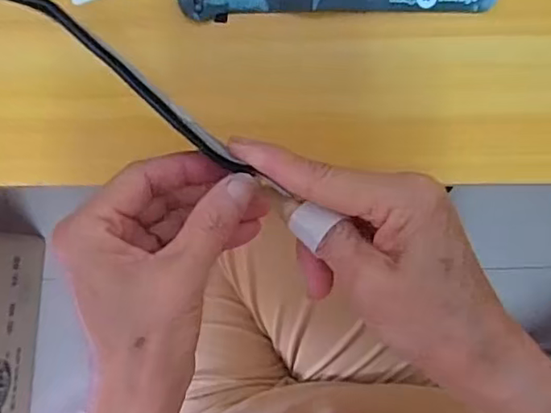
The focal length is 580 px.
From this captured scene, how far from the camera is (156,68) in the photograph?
36.8cm

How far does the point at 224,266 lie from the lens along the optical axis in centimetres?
43.8

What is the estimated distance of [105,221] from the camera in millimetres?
236

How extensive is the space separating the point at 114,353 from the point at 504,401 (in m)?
0.149

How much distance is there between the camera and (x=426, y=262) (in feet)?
0.723

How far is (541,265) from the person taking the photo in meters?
0.850

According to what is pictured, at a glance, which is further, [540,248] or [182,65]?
[540,248]

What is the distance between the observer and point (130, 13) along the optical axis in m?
0.380

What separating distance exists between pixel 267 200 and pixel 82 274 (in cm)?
9.2

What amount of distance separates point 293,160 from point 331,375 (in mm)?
245

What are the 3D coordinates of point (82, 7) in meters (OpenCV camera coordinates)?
(-0.126, -0.129, 0.380)

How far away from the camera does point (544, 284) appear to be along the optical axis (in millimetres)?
858

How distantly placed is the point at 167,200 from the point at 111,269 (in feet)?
0.160

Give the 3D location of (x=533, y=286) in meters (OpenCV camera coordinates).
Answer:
(0.373, 0.117, 0.855)

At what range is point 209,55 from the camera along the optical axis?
375 millimetres

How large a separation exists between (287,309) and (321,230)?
0.615ft

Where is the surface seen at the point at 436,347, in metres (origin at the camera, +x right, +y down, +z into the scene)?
(0.060, 0.053, 0.218)

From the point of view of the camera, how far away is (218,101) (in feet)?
1.199

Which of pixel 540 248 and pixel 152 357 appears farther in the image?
pixel 540 248

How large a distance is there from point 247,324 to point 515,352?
0.851 ft

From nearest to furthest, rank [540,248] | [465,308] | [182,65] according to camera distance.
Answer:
[465,308] → [182,65] → [540,248]

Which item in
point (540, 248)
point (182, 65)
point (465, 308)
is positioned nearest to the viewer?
point (465, 308)
